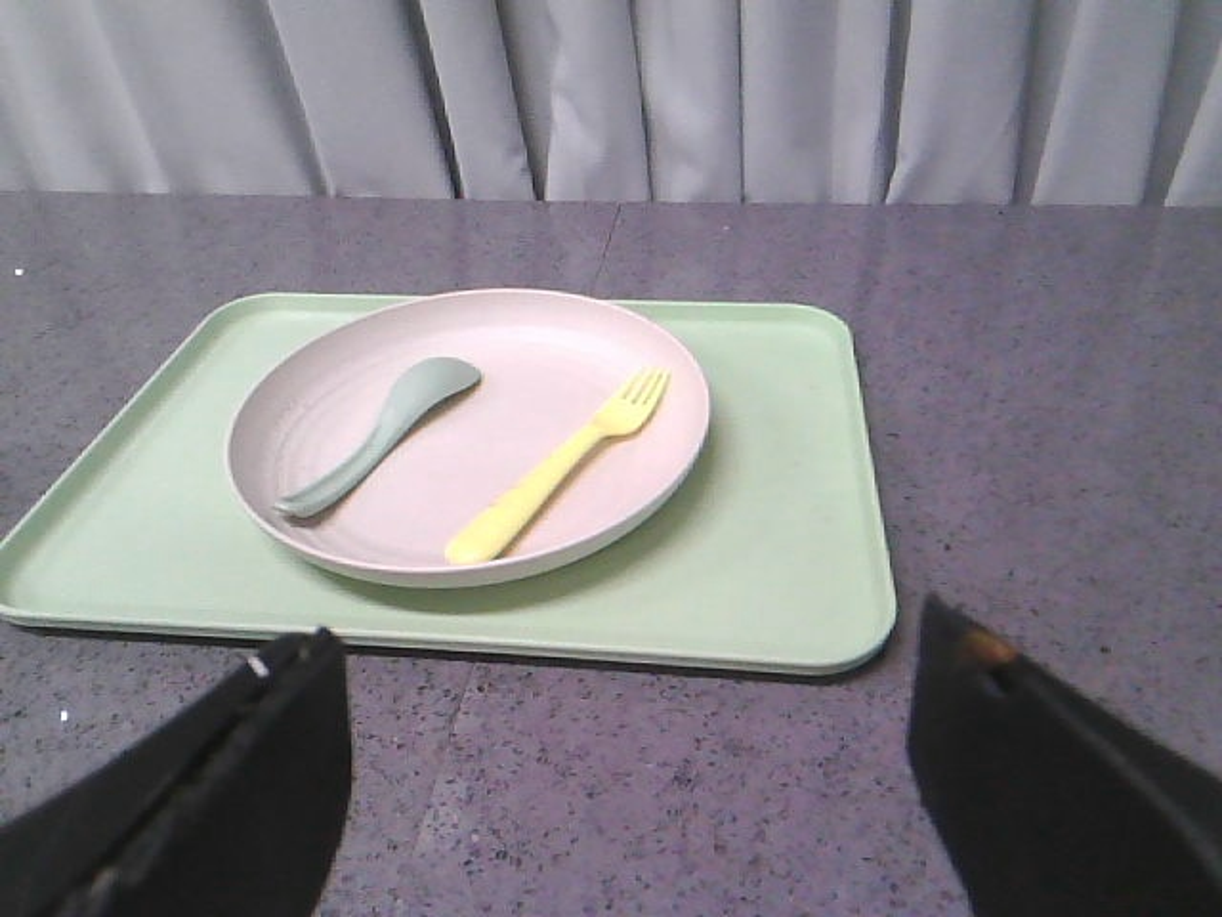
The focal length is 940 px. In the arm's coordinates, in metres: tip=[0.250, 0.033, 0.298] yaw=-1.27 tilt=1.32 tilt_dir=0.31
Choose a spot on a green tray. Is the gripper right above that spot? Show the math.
Green tray: pixel (757, 572)
Going straight down, the gripper lands: below the picture
Error right in the picture: about 0.045 m
Error up in the picture: about 0.209 m
Picture right, in the arm's axes = (cos(yaw), sin(yaw)) = (cos(-1.27), sin(-1.27)) = (0.296, -0.955)
Picture up, in the arm's axes = (-sin(yaw), cos(yaw)) = (0.955, 0.296)
Move = error right * picture right + error up * picture up = 0.045 * (0.296, -0.955) + 0.209 * (0.955, 0.296) = (0.213, 0.019) m
New position = tip + move = (0.250, 0.033) + (0.213, 0.019) = (0.463, 0.052) m
Distance to move = sqrt(0.213^2 + 0.019^2) = 0.214 m
Lined up (within 0.02 m)? 0.214 >= 0.02, so no
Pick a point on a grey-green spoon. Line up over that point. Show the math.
Grey-green spoon: pixel (434, 381)
Going straight down, the gripper lands: below the picture
Error right in the picture: about -0.105 m
Error up in the picture: about 0.339 m
Picture right, in the arm's axes = (cos(yaw), sin(yaw)) = (cos(-1.27), sin(-1.27)) = (0.296, -0.955)
Picture up, in the arm's axes = (-sin(yaw), cos(yaw)) = (0.955, 0.296)
Move = error right * picture right + error up * picture up = -0.105 * (0.296, -0.955) + 0.339 * (0.955, 0.296) = (0.293, 0.201) m
New position = tip + move = (0.250, 0.033) + (0.293, 0.201) = (0.543, 0.234) m
Distance to move = sqrt(0.293^2 + 0.201^2) = 0.355 m
Lined up before moving (within 0.02 m)? 0.355 >= 0.02, so no
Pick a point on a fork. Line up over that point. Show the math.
Fork: pixel (625, 411)
Going straight down, the gripper lands: below the picture
Error right in the picture: about -0.007 m
Error up in the picture: about 0.322 m
Picture right, in the arm's axes = (cos(yaw), sin(yaw)) = (cos(-1.27), sin(-1.27)) = (0.296, -0.955)
Picture up, in the arm's axes = (-sin(yaw), cos(yaw)) = (0.955, 0.296)
Move = error right * picture right + error up * picture up = -0.007 * (0.296, -0.955) + 0.322 * (0.955, 0.296) = (0.305, 0.102) m
New position = tip + move = (0.250, 0.033) + (0.305, 0.102) = (0.555, 0.135) m
Distance to move = sqrt(0.305^2 + 0.102^2) = 0.322 m
Lined up before moving (within 0.02 m)? 0.322 >= 0.02, so no
